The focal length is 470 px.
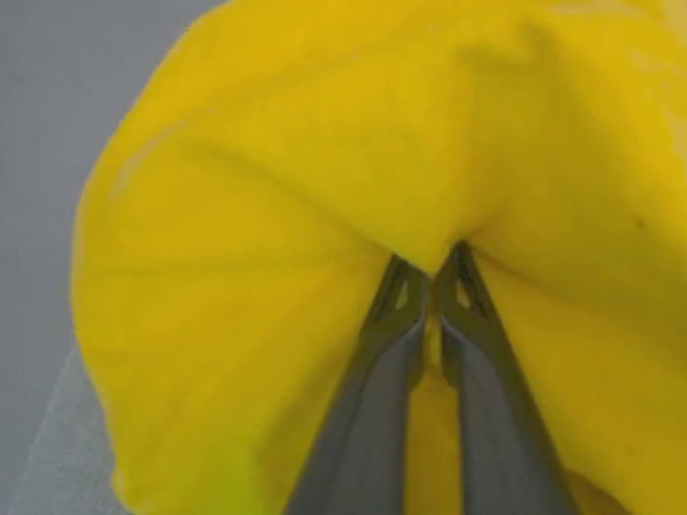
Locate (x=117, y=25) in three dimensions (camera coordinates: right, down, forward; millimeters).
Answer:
(-360, -374, 762)

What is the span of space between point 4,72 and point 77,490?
84.8 centimetres

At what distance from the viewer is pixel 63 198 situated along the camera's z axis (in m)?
0.703

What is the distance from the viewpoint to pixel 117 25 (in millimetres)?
761

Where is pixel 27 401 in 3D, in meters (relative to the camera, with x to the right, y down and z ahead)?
(-0.388, 0.177, 0.640)

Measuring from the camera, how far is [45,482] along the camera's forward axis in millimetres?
190

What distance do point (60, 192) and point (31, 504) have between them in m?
0.617

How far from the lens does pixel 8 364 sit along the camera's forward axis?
26.03 inches

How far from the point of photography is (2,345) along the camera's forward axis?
671 mm

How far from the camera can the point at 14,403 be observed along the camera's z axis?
0.645m

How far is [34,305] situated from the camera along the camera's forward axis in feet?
2.204

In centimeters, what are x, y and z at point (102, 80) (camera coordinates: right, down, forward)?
(-36.6, -27.2, 74.1)

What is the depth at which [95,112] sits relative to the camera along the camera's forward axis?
728 mm

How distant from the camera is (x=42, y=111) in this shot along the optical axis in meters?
0.752
